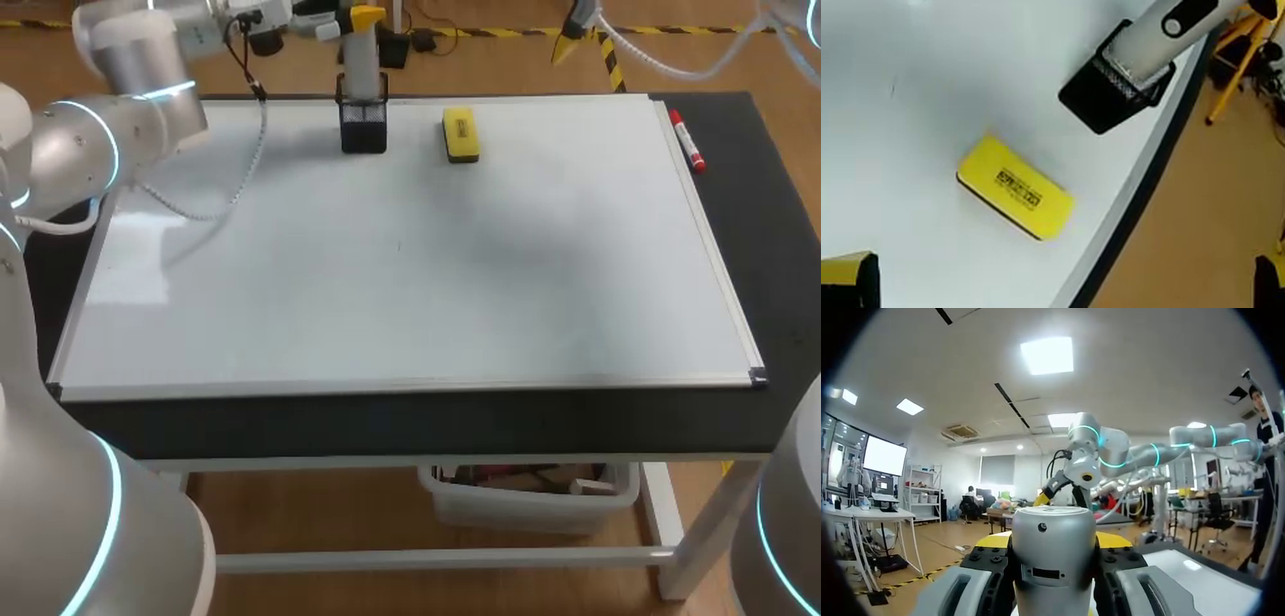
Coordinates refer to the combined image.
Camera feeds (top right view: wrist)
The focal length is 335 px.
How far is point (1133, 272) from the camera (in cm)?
118.8
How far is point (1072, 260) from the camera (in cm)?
31.9
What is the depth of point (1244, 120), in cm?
189.5
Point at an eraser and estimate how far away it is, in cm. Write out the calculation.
Location: (1014, 189)
Edge pixels: (967, 153), (1064, 225)
Span in the image = √((1064 - 967)² + (225 - 153)²) = 121 px
Physical span ≈ 11.2 cm
Depth = focal length · physical span / span in the image = 335 · 11.2 / 121 = 31.0 cm
